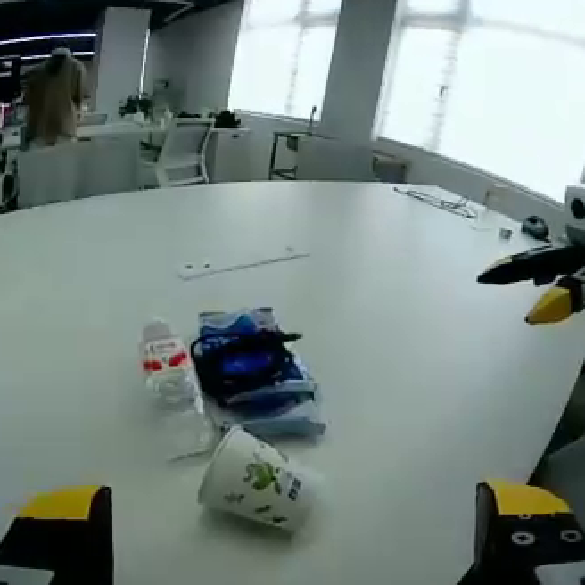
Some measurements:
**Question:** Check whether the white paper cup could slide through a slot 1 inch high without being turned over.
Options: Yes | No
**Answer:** No

